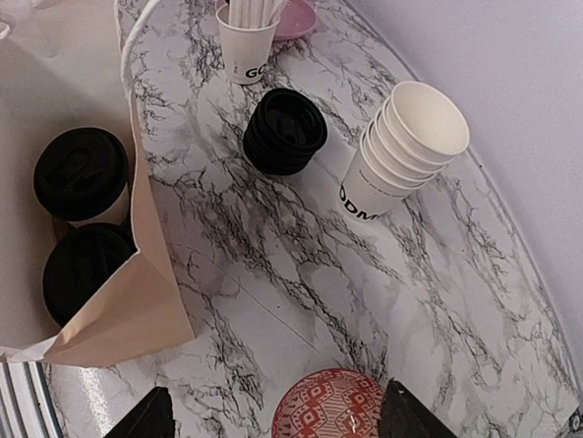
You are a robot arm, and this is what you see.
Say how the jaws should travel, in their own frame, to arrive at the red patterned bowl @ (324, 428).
5.2 cm to the right; 22.8 cm down; 12.7 cm forward
